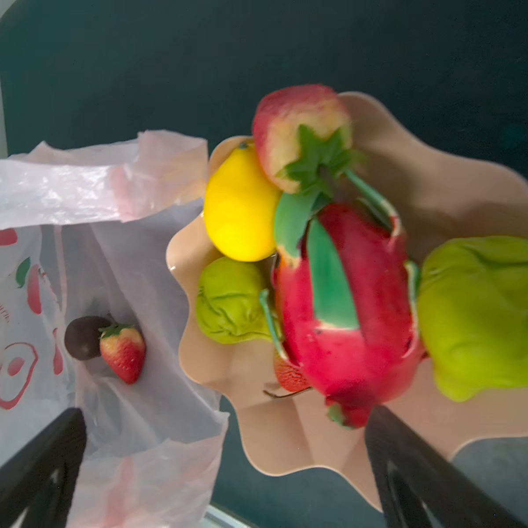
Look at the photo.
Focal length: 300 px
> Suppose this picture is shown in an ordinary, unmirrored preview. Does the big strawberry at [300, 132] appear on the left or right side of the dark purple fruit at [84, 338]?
right
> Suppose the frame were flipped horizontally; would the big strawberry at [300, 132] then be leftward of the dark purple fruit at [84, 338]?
yes
